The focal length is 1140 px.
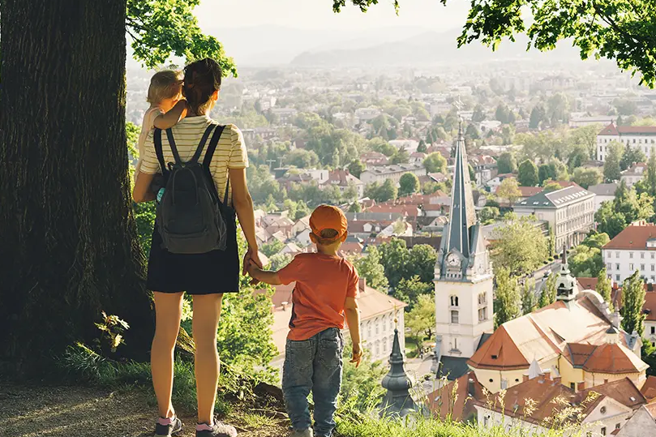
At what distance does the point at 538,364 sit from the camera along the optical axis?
117 feet

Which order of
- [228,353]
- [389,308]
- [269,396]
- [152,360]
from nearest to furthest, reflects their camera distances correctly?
1. [152,360]
2. [269,396]
3. [228,353]
4. [389,308]

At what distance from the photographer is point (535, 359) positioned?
118 ft

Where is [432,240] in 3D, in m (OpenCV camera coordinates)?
(6.71, 1.41, 72.95)

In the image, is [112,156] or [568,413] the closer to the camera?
[568,413]

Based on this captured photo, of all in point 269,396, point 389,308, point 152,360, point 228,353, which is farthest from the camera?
point 389,308

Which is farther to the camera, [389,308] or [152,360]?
[389,308]

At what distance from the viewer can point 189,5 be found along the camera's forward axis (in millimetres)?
10903

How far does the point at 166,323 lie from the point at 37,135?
4.74 ft

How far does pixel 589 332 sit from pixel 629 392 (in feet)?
32.1

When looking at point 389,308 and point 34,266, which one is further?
point 389,308

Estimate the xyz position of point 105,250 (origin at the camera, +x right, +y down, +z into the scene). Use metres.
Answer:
(-0.94, 0.13, 4.89)

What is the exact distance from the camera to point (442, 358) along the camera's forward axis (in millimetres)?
46877

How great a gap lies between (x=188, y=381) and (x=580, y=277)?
57.9 m

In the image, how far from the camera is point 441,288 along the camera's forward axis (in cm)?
4876

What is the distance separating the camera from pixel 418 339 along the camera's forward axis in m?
53.0

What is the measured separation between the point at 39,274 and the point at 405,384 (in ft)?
27.6

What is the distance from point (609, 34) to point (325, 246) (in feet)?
8.67

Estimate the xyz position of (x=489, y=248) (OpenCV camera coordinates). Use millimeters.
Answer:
(9569, 1784, 67302)

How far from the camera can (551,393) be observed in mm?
25632

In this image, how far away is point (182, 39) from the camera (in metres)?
10.6

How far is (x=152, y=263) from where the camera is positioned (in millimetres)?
3725

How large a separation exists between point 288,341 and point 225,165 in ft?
2.04
